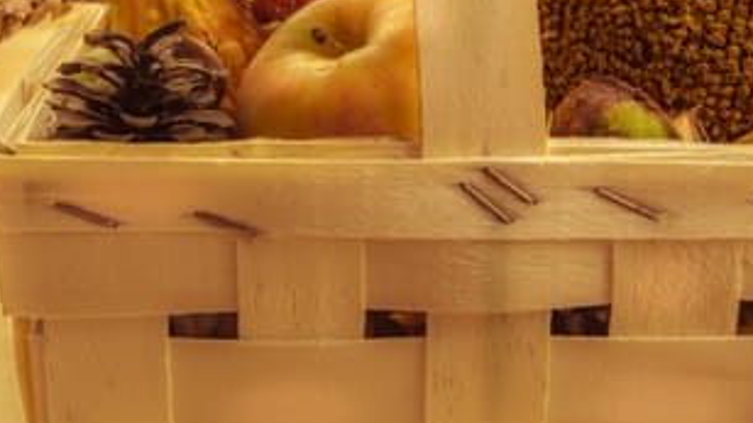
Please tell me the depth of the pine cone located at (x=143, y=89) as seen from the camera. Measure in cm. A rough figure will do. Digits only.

50

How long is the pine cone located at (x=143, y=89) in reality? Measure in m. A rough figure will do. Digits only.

0.04

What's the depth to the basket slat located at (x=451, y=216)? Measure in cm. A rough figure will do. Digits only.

46

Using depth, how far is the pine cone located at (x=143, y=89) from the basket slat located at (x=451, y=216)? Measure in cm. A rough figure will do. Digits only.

9

